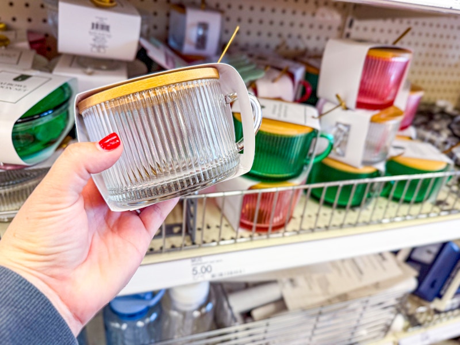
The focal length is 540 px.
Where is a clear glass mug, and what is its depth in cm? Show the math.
Location: (170, 133)
Endpoints: (96, 176), (258, 105)
Span in pixels = sqrt((258 - 96)**2 + (176 - 105)**2) = 177 px
Physical span ~ 14.9 cm
Depth = focal length * physical span / span in pixels = 540 * 14.9 / 177 = 45.5 cm
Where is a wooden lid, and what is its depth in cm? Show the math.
Location: (148, 84)
Endpoints: (78, 103), (216, 68)
Span in pixels = sqrt((216 - 78)**2 + (103 - 68)**2) = 142 px
Physical span ~ 11.3 cm
Depth = focal length * physical span / span in pixels = 540 * 11.3 / 142 = 43.0 cm
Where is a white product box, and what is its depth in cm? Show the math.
Location: (349, 72)
Endpoints: (321, 61), (407, 94)
Span in pixels = sqrt((407 - 321)**2 + (94 - 61)**2) = 92 px
Physical span ~ 11.6 cm
Depth = focal length * physical span / span in pixels = 540 * 11.6 / 92 = 68.1 cm
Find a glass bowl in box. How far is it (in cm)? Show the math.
Location: (42, 126)
Endpoints: (20, 158), (69, 86)
Span in pixels = sqrt((69 - 20)**2 + (158 - 86)**2) = 87 px
Physical span ~ 8.9 cm
Depth = focal length * physical span / span in pixels = 540 * 8.9 / 87 = 55.2 cm
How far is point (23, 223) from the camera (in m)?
0.453
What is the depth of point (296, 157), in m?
0.621
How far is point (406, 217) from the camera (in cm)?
72.2
